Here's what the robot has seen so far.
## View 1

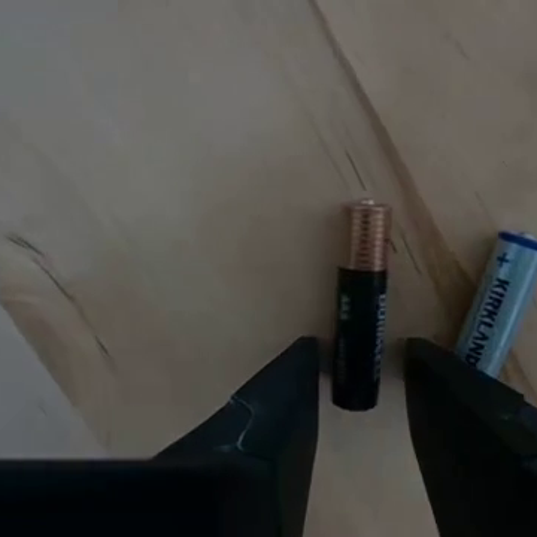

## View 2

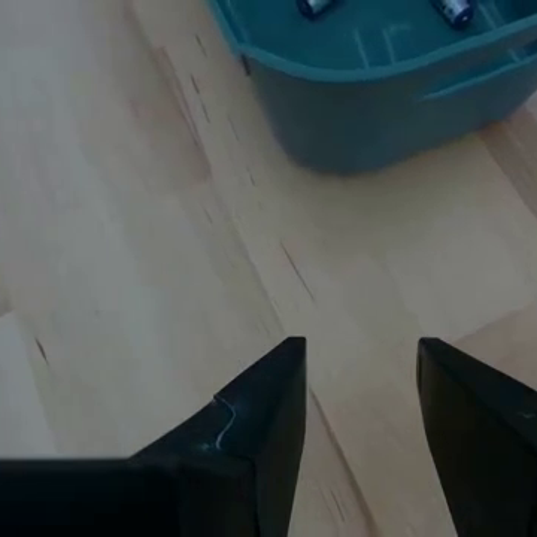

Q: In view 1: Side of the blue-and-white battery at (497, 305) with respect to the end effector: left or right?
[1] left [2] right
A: 2
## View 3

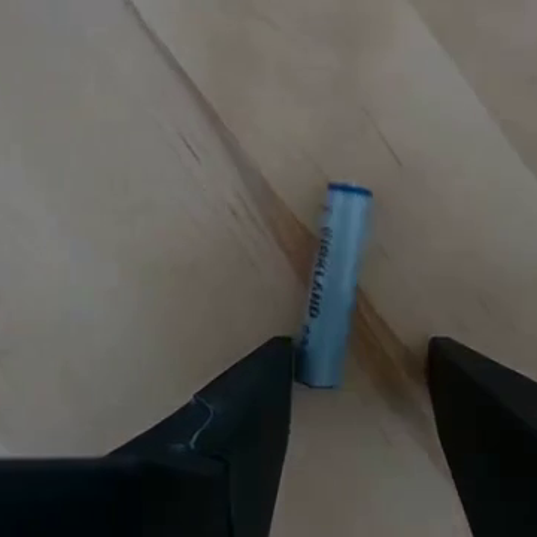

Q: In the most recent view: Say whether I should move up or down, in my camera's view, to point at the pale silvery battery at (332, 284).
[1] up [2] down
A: 1
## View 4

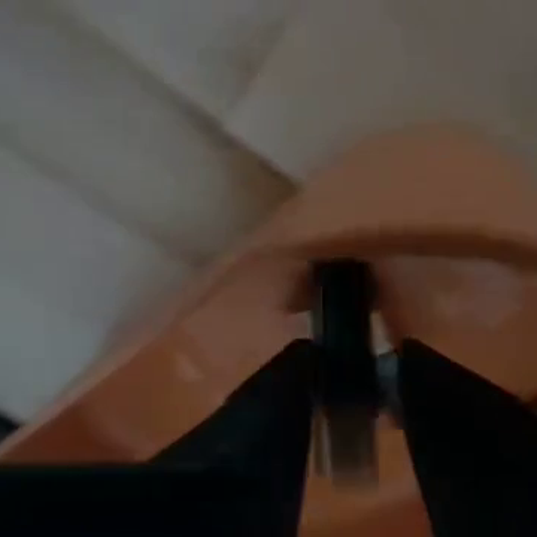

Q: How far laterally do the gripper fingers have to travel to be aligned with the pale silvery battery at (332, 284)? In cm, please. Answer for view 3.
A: left by 0.7 centimeters
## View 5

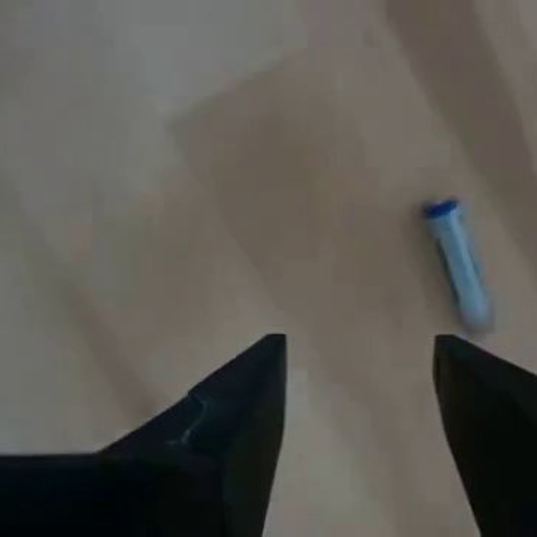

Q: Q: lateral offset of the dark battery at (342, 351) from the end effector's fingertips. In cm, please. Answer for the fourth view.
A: left by 0.5 centimeters
